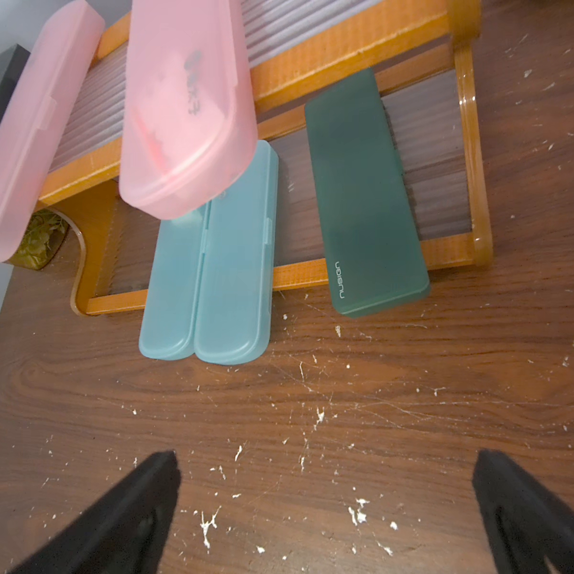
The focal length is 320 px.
Query: The dark green case near (376, 266) is on the left or the right of the end effector?
Result: right
Query: Does the direction the gripper faces take it within 5 cm of the teal case near (210, 283)?
Result: no
Query: Is the teal case near (210, 283) beyond where the jaws end up after a 10 cm advance along their pointing direction?
Result: yes
Query: How far forward is the dark green case near (376, 266), measured from the fingertips along where the gripper points?
Result: about 14.7 cm
